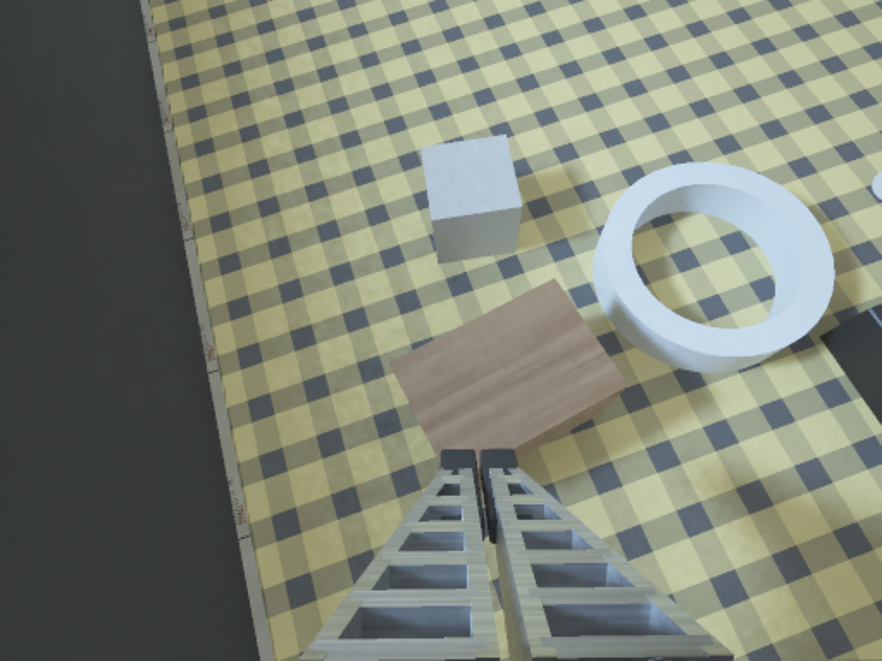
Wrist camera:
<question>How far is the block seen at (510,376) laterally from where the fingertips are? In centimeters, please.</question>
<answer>right: 1.7 centimeters</answer>
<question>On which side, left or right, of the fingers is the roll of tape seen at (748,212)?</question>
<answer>right</answer>
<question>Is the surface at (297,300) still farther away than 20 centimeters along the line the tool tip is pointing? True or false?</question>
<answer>false</answer>
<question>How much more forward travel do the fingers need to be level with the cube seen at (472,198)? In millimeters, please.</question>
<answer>around 120 millimeters</answer>
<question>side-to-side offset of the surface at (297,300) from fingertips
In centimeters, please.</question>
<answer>left: 8.4 centimeters</answer>
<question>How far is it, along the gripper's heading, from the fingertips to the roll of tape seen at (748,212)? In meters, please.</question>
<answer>around 0.139 meters</answer>
